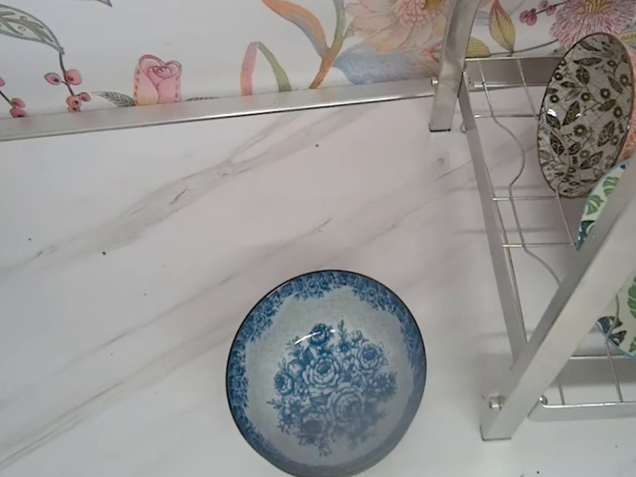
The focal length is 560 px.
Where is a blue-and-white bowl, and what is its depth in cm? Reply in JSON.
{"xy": [325, 375], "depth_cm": 37.1}
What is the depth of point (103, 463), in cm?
36.8
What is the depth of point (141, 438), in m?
0.376
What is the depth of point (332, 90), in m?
0.581
